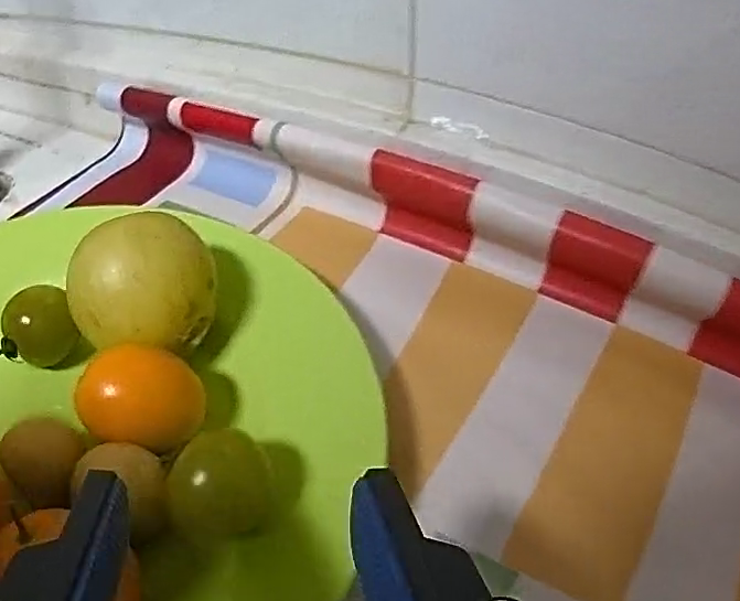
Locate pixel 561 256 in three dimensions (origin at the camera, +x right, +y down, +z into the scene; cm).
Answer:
(7.0, -1.6, 24.0)

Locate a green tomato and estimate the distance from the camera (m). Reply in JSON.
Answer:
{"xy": [218, 483], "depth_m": 0.158}

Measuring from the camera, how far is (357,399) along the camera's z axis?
0.193m

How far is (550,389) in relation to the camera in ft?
0.733

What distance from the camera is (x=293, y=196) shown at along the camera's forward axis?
0.979ft

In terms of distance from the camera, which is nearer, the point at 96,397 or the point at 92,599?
the point at 92,599

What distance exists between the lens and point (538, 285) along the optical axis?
258mm

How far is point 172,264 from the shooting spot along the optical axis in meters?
0.198

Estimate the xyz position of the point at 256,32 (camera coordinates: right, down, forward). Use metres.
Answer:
(-0.047, -0.118, 0.280)

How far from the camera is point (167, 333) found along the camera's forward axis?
0.196 metres

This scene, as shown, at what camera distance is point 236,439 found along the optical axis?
0.167 meters

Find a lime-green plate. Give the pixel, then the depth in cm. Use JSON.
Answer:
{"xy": [296, 340], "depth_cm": 21.4}

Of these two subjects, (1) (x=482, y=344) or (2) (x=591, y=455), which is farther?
(1) (x=482, y=344)

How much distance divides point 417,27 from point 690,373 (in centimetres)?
16.2

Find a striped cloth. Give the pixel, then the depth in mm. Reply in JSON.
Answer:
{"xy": [671, 483], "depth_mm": 196}

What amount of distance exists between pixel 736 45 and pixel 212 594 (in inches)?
8.79

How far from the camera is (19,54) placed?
35.0cm

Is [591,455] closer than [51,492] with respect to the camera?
No

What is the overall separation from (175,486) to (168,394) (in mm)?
29

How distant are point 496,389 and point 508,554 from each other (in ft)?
0.195
